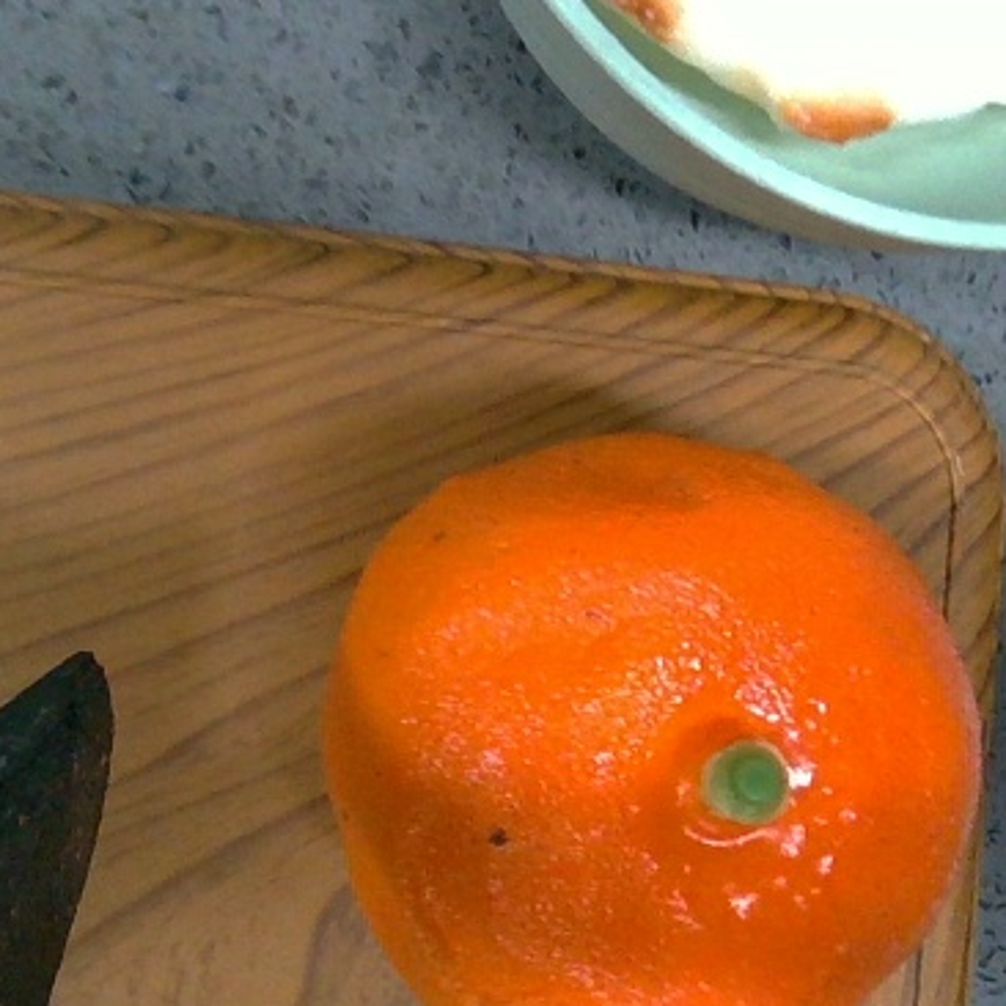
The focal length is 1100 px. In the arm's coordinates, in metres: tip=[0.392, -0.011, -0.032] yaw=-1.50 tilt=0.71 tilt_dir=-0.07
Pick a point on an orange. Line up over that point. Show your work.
Orange: at (652, 710)
Spot straight below the gripper: (569, 698)
Gap right in the image ~ 0.007 m
Gap up in the image ~ -0.001 m
Image right, in the arm's axes = (cos(yaw), sin(yaw)) = (cos(-1.50), sin(-1.50)) = (0.071, -0.997)
Image up, in the arm's axes = (-sin(yaw), cos(yaw)) = (0.997, 0.071)
Move = gap right * image right + gap up * image up = 0.007 * (0.071, -0.997) + (-0.001) * (0.997, 0.071) = (-0.001, -0.007) m
New position = tip + move = (0.392, -0.011) + (-0.001, -0.007) = (0.391, -0.018) m
Distance to move = sqrt((-0.001)**2 + (-0.007)**2) = 0.007 m
Already lined up (within 0.02 m)? 0.007 < 0.02, so yes
